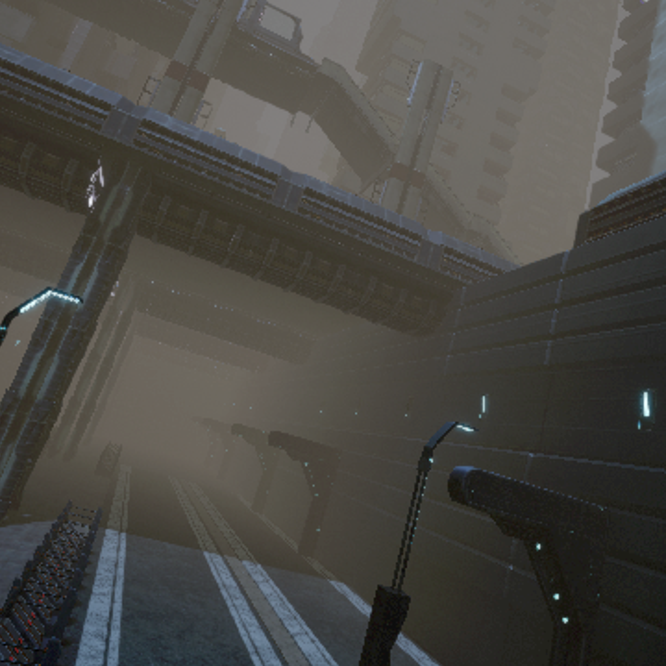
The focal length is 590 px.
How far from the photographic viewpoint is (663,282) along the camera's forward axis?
13.2m

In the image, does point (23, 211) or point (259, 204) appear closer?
point (259, 204)

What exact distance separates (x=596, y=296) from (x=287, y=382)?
1304 inches

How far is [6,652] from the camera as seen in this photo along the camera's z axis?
30.8 ft

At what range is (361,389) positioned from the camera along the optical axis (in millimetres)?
30708

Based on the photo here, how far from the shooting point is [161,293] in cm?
3960

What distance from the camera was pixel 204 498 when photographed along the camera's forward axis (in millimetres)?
39777

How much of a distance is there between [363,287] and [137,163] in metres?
9.26

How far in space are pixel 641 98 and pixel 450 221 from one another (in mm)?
16084

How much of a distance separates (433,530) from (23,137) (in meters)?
18.5

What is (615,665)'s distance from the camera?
11.9 meters

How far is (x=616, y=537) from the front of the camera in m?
12.4

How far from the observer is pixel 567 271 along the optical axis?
16.7 metres

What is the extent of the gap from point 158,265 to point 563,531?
2812 cm

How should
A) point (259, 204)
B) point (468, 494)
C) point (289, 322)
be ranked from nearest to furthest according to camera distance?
point (468, 494) < point (259, 204) < point (289, 322)

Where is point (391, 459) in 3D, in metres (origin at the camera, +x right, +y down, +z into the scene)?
(2.42, 4.97, 24.61)

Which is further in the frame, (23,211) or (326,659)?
(23,211)

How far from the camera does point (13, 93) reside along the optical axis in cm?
1912

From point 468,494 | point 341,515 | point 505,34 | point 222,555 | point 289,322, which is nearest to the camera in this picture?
point 468,494

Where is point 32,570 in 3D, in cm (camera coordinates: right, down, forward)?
(-529, 411, 1141)

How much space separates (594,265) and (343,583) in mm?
16254

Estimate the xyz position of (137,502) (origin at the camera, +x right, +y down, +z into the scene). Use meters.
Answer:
(-9.39, 7.99, 30.60)

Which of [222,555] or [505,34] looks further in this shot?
[505,34]
